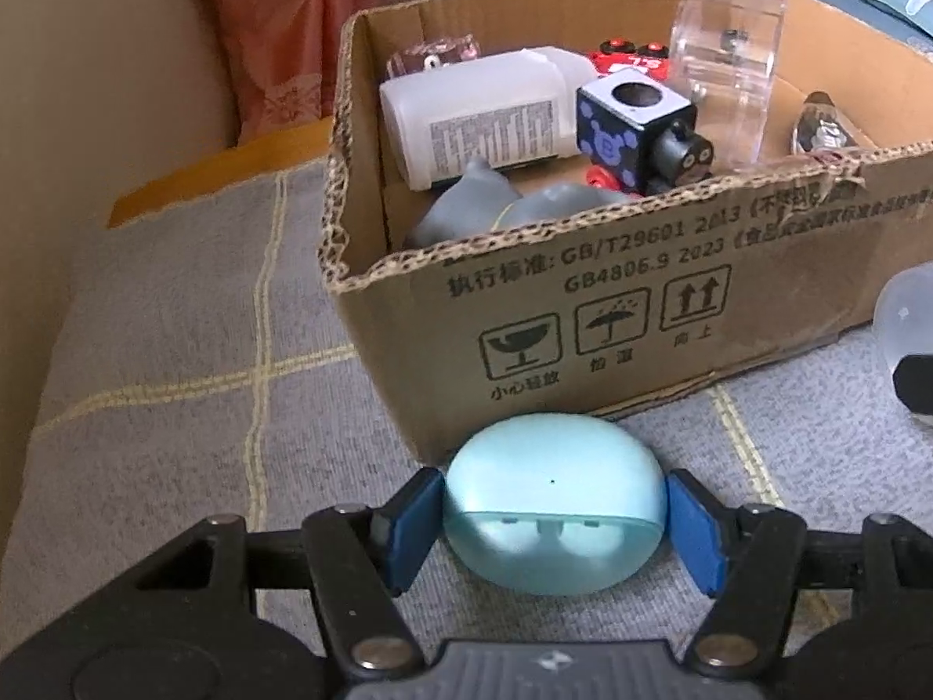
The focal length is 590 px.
toward the pale blue egg-shaped earbud case at (554, 503), the camera-relative depth direction for the white bottle: closer
Going from the white bottle at (506, 107) to the black cube toy at (637, 128) in camera left/right, up/down and forward/back terms: 4.5 centimeters right, 2.0 centimeters down and 2.9 centimeters back.
The answer for where the cardboard box at (632, 306) is vertically in the image relative to the black cube toy is down.
Vertical direction in the photo, the cardboard box at (632, 306) to the pale blue egg-shaped earbud case at (554, 503): down.
Horizontal centring requires the cardboard box at (632, 306) to move toward the left.
